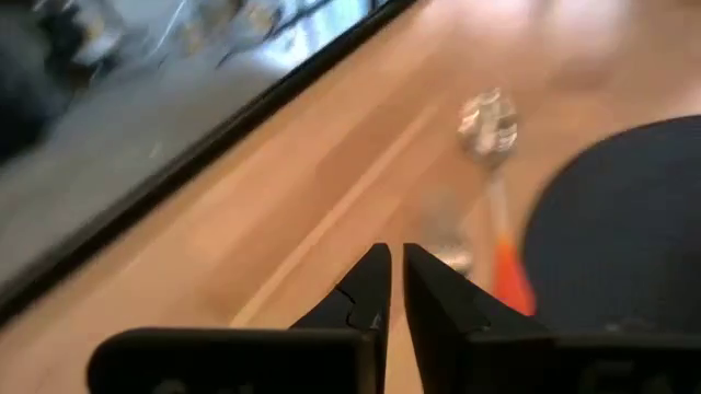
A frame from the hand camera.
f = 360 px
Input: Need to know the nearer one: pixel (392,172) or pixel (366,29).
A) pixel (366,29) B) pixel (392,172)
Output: B)
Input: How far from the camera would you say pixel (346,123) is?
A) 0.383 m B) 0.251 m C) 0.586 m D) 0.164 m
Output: A)
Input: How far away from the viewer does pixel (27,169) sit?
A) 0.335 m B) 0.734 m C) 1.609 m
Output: C)
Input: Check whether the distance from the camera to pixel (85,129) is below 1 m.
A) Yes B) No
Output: B)
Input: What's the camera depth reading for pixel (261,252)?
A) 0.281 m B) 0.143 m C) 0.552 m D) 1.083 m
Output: A)
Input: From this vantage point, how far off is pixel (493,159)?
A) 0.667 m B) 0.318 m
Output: B)
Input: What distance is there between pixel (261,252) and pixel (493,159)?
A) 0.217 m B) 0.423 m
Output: A)
